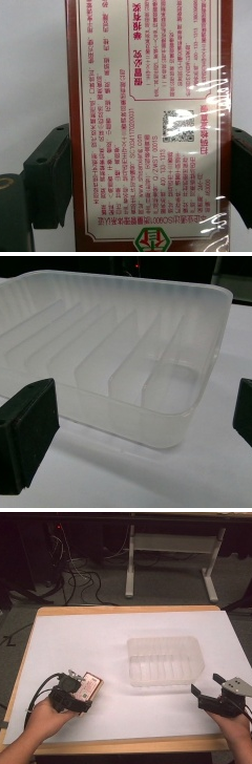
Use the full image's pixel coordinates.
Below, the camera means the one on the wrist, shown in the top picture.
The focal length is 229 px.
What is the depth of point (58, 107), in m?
0.139
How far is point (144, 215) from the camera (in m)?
0.078
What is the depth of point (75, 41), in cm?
7.3
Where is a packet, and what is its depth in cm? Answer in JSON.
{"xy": [148, 130], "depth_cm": 7.6}
